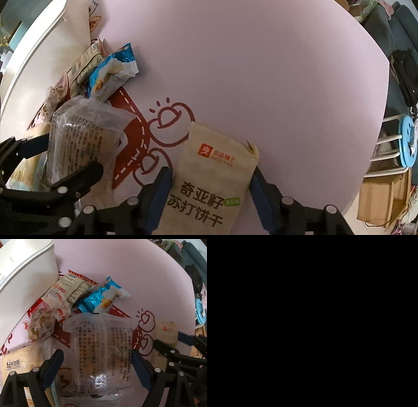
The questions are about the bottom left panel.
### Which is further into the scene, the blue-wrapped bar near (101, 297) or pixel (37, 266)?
blue-wrapped bar near (101, 297)

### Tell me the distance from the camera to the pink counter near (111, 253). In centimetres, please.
17.6

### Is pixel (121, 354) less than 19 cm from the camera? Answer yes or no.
Yes.

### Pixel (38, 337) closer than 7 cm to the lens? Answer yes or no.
No.

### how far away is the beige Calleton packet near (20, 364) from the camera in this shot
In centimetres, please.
8.1

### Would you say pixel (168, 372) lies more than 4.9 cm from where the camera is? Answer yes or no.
Yes.

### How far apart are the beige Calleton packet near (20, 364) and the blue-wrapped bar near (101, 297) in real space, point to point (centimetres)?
14.8

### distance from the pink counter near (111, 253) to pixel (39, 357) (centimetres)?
25.0

